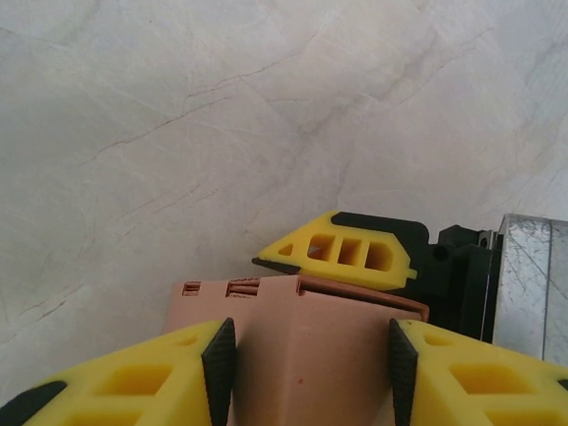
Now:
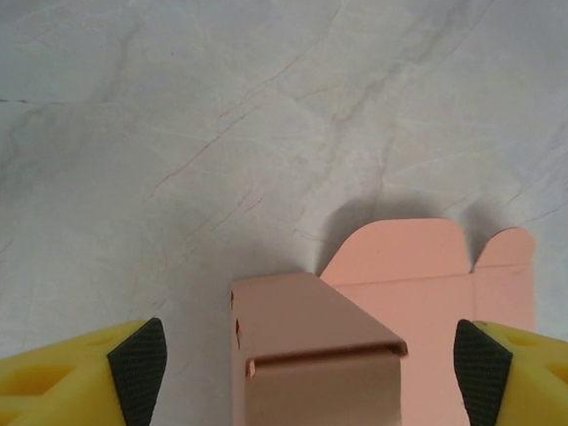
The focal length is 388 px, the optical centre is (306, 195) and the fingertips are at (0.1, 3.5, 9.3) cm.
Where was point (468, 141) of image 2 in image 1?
[414, 180]
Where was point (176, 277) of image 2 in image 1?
[102, 260]
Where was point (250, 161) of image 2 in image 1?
[211, 149]
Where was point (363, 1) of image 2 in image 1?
[338, 33]
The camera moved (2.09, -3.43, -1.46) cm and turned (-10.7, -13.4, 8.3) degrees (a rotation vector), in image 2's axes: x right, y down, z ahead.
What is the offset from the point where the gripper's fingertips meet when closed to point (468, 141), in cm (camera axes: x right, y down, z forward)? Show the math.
In image 1: (414, 180)
Lens distortion: small
With the camera's turn undone = (414, 180) rotated by (10.7, 13.4, -8.3) degrees = (516, 76)
Disparity in y = 76 − 141 = -65 px
Pixels from centre = 76 − 195 = -119 px
Depth = (focal length × move down − pixels from centre × move ahead) / disparity = (388 × (-3.43) − (-119) × (-1.46)) / (-65) = (-1330.84 − 173.74) / (-65) = -1504.58 / (-65) = 23.1 cm
Right of the camera = (x − centre x) × depth / focal length = (468 − 306) × 23.1 / 388 = 9.6 cm
Down from the camera = (y − centre y) × depth / focal length = (141 − 195) × 23.1 / 388 = -3.2 cm
Offset = (right, down, depth) − fingertips = (9.6, -3.2, 23.1) − (0.1, 3.5, 9.3) = (9.5, -6.7, 13.8) cm
Between the fingers? no
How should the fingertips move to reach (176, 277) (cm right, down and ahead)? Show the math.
In image 1: (102, 260)
Lens distortion: small
With the camera's turn undone = (102, 260) rotated by (10.7, 13.4, -8.3) degrees = (214, 204)
Disparity in y = 204 − 277 = -73 px
Pixels from centre = 204 − 195 = 9 px
Depth = (focal length × move down − pixels from centre × move ahead) / disparity = (388 × (-3.43) − 9 × (-1.46)) / (-73) = (-1330.84 − (-13.14)) / (-73) = -1317.7 / (-73) = 18.1 cm
Right of the camera = (x − centre x) × depth / focal length = (176 − 306) × 18.1 / 388 = -6.1 cm
Down from the camera = (y − centre y) × depth / focal length = (277 − 195) × 18.1 / 388 = 3.8 cm
Offset = (right, down, depth) − fingertips = (-6.1, 3.8, 18.1) − (0.1, 3.5, 9.3) = (-6.2, 0.3, 8.8) cm
Between the fingers? no
